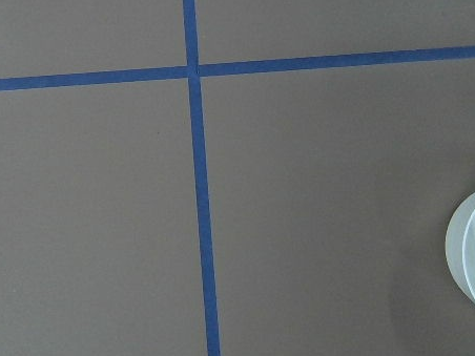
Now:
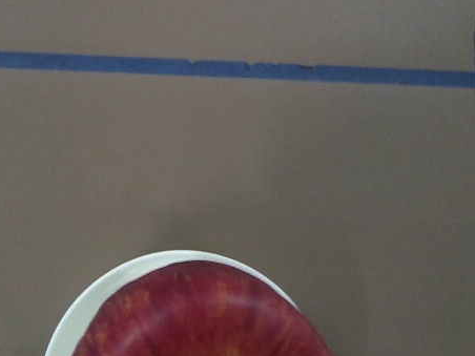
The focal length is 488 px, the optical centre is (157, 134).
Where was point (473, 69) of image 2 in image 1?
out of view
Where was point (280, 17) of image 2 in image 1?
out of view
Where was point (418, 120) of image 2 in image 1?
out of view
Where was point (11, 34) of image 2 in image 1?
[357, 41]
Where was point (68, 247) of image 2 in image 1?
[422, 181]
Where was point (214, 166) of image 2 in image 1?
out of view
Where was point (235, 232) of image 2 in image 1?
out of view
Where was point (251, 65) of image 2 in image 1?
out of view
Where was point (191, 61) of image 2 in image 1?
out of view
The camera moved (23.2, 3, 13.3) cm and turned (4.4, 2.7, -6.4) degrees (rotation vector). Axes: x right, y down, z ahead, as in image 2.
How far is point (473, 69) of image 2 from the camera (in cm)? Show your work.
In image 1: out of view, so can't triangulate
Estimated depth ≈ 27.9 cm
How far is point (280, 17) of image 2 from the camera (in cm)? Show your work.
In image 1: out of view, so can't triangulate
Estimated depth ≈ 28.1 cm
